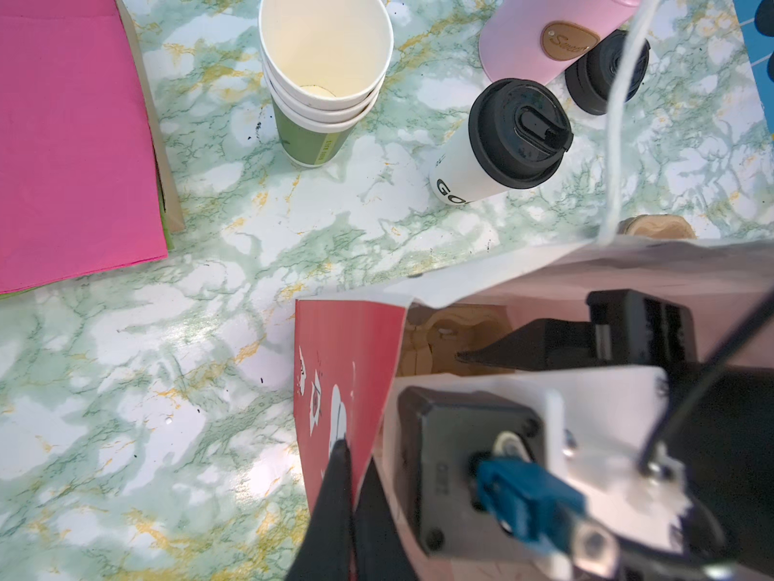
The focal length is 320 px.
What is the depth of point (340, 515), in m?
0.067
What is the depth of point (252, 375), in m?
0.318
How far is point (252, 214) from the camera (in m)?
0.331
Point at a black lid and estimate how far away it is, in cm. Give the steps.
Position in the image: (520, 131)
Opposite edges: (483, 168), (554, 96)
Apparent size = √((554 - 483)² + (168 - 96)²) = 101 px
Real size ≈ 8.2 cm
Distance from the camera = focal length × real size / apparent size = 320 × 8.2 / 101 = 26.0 cm
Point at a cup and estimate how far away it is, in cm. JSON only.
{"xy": [326, 43], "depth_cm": 26.2}
